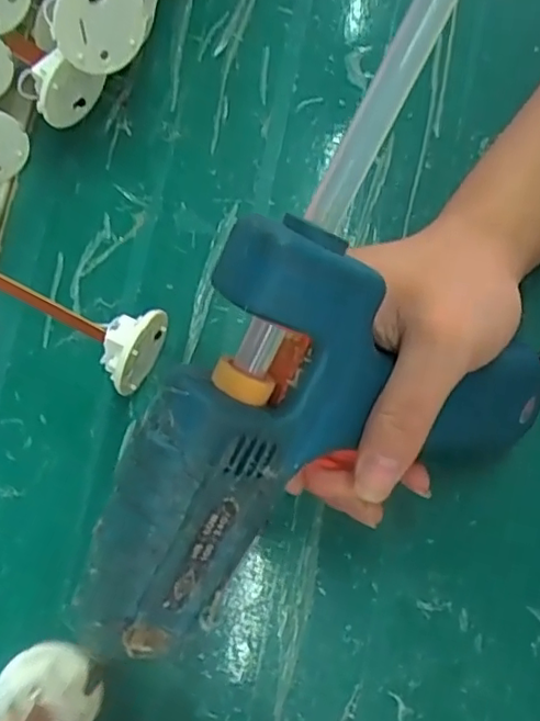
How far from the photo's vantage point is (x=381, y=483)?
0.217 meters

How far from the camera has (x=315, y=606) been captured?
0.914 ft

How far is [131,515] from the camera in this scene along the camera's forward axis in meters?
0.199

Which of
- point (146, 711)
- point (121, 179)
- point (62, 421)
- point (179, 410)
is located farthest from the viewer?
point (121, 179)

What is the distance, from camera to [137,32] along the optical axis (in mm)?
287

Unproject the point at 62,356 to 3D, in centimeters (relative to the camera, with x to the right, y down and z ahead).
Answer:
(-9.6, -0.2, 30.3)

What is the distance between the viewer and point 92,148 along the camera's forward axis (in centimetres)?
33.4

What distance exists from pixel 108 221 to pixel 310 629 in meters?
0.210

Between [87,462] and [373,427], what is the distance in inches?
5.51

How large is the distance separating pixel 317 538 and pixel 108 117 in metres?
0.230

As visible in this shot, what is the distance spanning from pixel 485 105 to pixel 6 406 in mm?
283

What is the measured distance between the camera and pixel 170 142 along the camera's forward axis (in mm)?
334

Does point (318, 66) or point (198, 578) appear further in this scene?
point (318, 66)

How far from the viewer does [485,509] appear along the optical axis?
289 mm

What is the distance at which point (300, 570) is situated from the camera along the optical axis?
0.923 ft

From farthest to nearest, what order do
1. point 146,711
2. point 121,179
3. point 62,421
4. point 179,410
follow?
point 121,179 > point 62,421 > point 146,711 > point 179,410

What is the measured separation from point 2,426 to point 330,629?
0.555ft

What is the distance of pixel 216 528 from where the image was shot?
0.205 meters

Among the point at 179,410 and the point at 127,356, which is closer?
the point at 179,410

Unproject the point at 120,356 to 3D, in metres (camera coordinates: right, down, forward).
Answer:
(-0.061, -0.002, 0.270)

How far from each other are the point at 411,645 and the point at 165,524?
0.138m

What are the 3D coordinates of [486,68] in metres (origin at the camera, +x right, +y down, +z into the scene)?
(0.113, -0.151, 0.350)

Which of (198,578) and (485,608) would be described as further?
(485,608)
